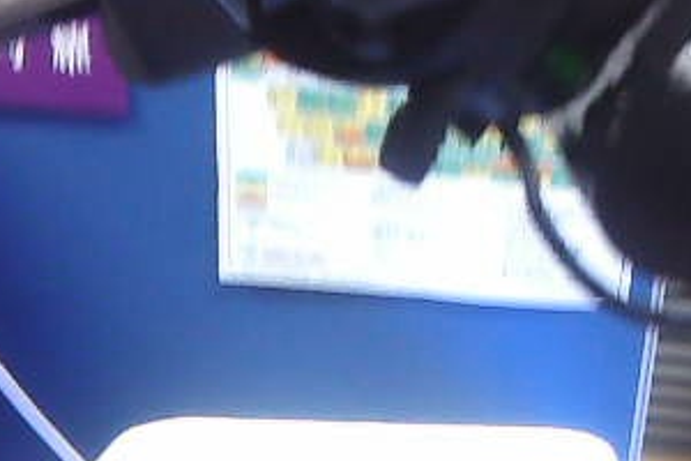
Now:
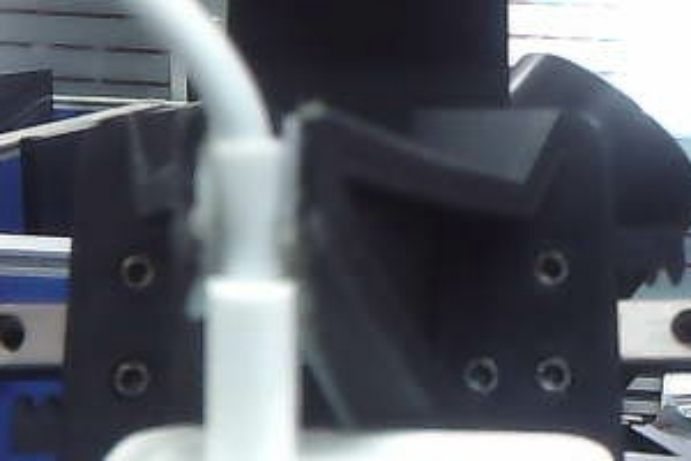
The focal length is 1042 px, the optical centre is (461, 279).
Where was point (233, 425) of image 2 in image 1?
moved
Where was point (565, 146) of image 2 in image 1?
moved
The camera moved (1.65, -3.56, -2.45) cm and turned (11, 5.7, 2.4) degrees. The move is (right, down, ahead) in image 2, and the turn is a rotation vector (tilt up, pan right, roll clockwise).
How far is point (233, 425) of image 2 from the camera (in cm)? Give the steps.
In image 1: it moved, so can't triangulate
Estimated depth ≈ 8.3 cm
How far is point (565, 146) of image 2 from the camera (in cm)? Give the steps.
In image 1: it moved, so can't triangulate
Estimated depth ≈ 14.4 cm
